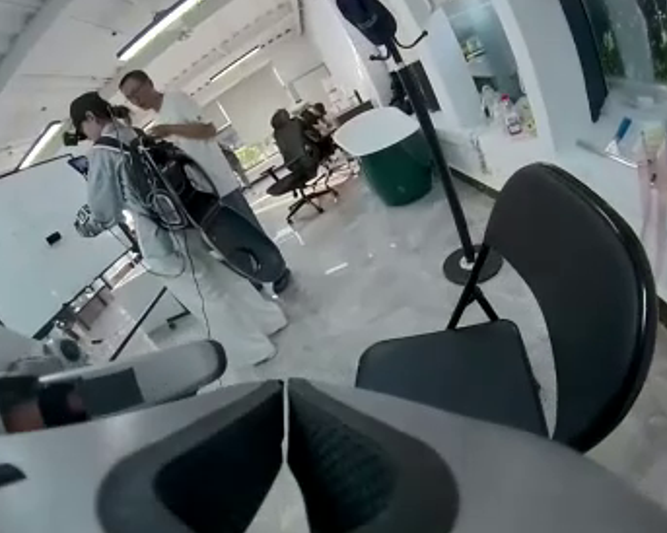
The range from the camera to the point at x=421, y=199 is 90.3 in.
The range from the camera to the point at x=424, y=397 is 24.4 in.
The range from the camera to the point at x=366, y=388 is 27.8 in.
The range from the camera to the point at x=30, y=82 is 67.2 in.
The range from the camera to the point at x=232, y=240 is 51.6 in.
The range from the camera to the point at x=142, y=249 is 43.6 in.
